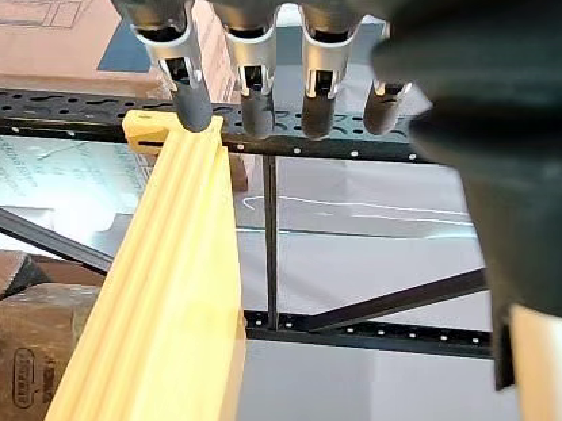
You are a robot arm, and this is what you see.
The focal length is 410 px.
Please determine how far apart pixel (8, 414) and pixel (489, 272) are. (in millimetres) No need to be exact.
498 millimeters
Roughly how far is pixel (88, 3) from pixel (450, 117) in the actual scene (millimetres)? No need to be exact.
787 millimeters
Ranking pixel (188, 145) and pixel (87, 176) by distance from the camera, which comes out farther?
Pixel (87, 176)
Quick one: depth of pixel (88, 3) (millimetres)? No need to be exact.
683 millimeters
Estimate the true distance between pixel (35, 356) and pixel (188, 145). (in millimetres) No need to be exact.
252 millimeters
